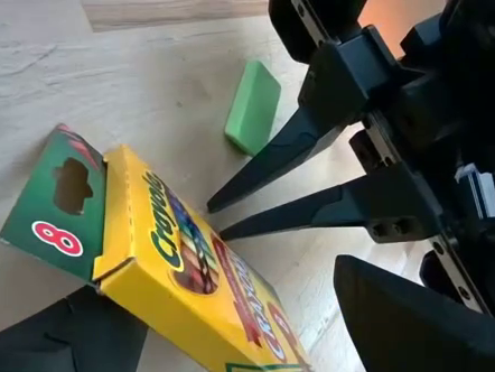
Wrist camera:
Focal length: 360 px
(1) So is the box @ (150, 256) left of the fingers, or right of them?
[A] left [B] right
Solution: A
